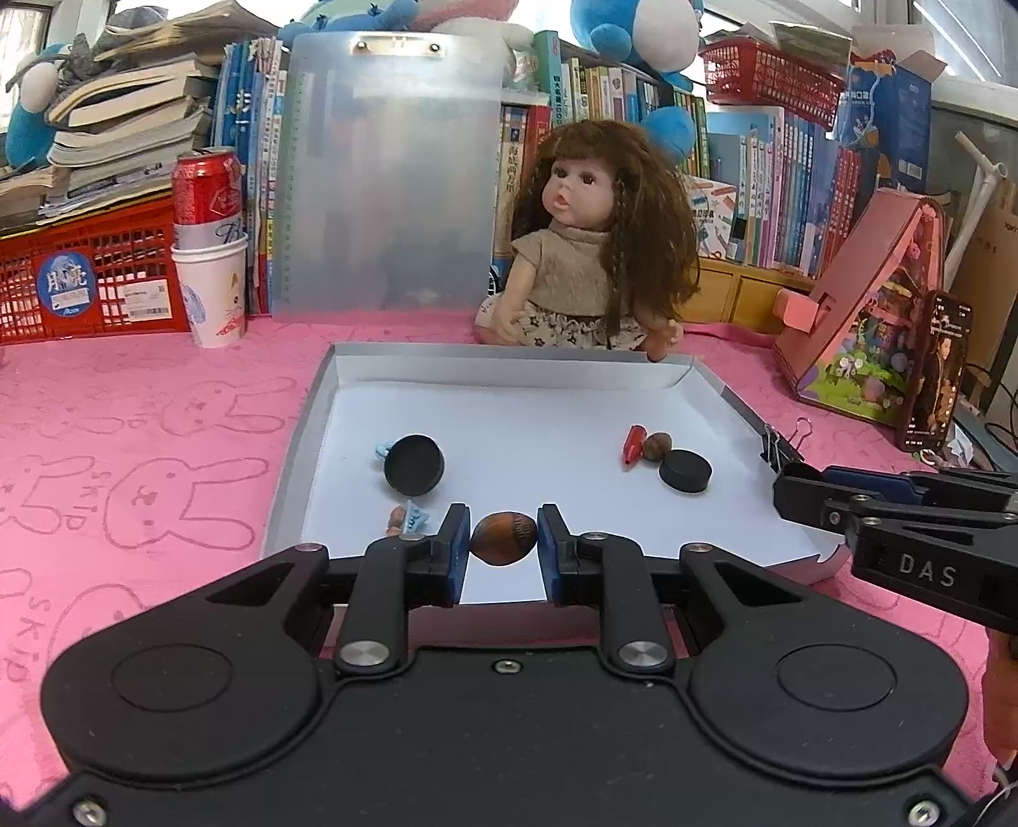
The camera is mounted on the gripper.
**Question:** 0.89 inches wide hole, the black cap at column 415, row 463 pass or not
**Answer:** nope

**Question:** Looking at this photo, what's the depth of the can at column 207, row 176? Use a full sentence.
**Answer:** The camera is separated from the can at column 207, row 176 by 12.0 inches.

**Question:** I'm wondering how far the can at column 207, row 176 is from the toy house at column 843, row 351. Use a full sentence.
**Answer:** The segment joining the toy house at column 843, row 351 and the can at column 207, row 176 has a length of 24.2 inches.

